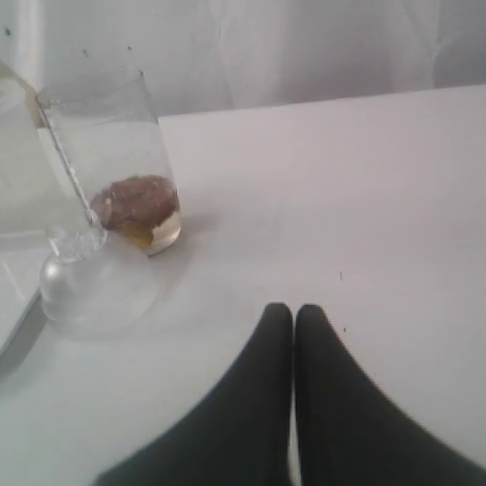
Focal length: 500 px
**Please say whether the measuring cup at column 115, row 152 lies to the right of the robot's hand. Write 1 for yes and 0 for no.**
0

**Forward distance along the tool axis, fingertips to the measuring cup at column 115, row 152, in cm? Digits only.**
30

